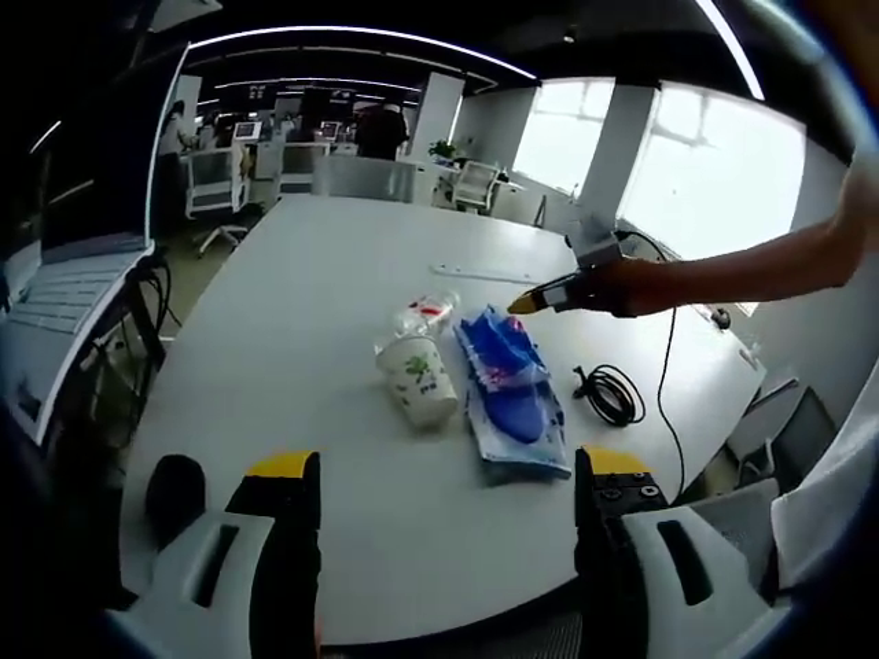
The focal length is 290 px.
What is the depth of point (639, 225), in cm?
232.2
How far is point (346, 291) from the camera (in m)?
0.47
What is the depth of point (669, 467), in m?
0.30
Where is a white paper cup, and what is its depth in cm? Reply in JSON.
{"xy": [409, 363], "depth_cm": 29.0}
